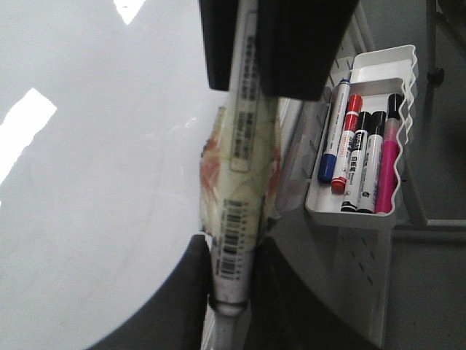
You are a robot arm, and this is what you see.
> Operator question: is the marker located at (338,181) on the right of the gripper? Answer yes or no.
yes
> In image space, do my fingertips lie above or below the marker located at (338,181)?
below
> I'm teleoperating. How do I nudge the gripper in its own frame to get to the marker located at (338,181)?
right by 12.0 centimetres, then down by 8.9 centimetres, then forward by 26.4 centimetres
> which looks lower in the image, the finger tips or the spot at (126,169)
the finger tips
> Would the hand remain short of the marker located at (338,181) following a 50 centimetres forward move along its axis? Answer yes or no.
no
